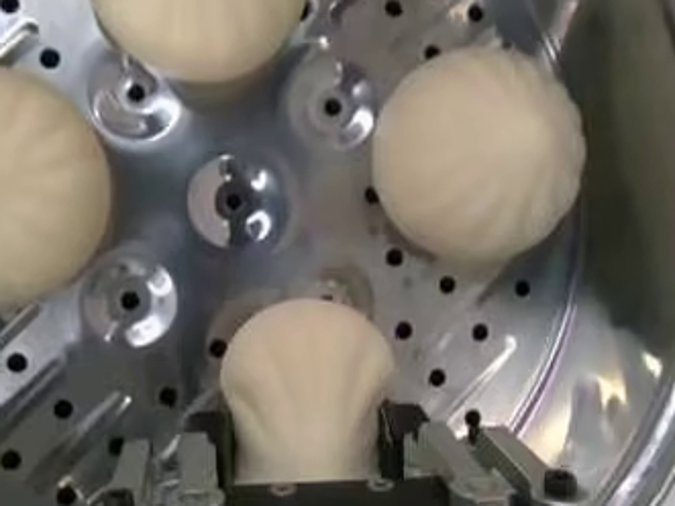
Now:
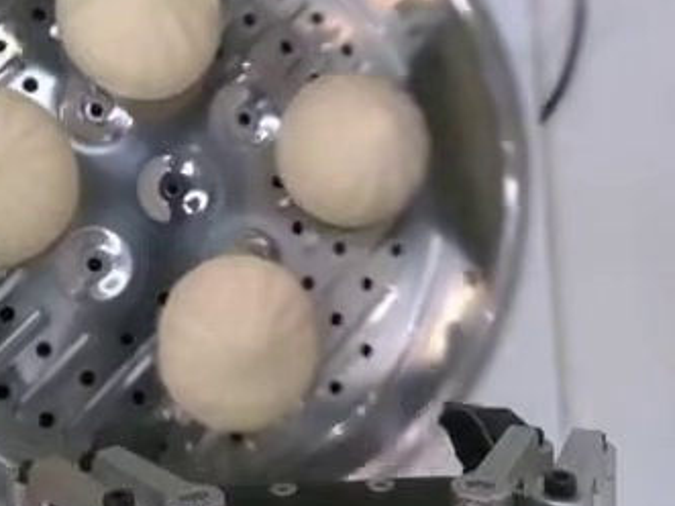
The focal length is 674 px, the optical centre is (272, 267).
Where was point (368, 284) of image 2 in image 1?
[481, 333]
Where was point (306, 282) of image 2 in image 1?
[402, 330]
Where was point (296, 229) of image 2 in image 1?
[393, 259]
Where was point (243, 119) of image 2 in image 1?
[331, 108]
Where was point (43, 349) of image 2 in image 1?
[63, 409]
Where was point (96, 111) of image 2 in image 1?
[136, 94]
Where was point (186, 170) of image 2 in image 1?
[252, 178]
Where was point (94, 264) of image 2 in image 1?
[129, 300]
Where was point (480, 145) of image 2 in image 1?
[671, 167]
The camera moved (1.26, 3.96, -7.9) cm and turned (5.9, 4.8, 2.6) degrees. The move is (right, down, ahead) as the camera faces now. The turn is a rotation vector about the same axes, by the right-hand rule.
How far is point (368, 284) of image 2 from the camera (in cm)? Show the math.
Same point in image 1: (481, 333)
Lens distortion: small
With the camera's turn undone = (481, 333) rotated by (-5.9, -4.8, -2.6) degrees = (427, 393)
Shift in y = 393 − 284 = 109 px
Pixels from centre = 393 − 267 = 126 px
Depth = (focal length × move down − pixels from centre × move ahead) / shift = (674 × 3.96 − 126 × (-7.9)) / 109 = (2669.04 − (-995.4)) / 109 = 3664.44 / 109 = 33.6 cm
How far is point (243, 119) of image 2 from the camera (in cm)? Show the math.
Same point in image 1: (331, 108)
Lens distortion: small
With the camera's turn undone = (331, 108) rotated by (-5.9, -4.8, -2.6) degrees = (268, 179)
Shift in y = 179 − 119 = 60 px
Pixels from centre = 179 − 267 = -88 px
Depth = (focal length × move down − pixels from centre × move ahead) / shift = (674 × 3.96 − (-88) × (-7.9)) / 60 = (2669.04 − 695.2) / 60 = 1973.84 / 60 = 32.9 cm
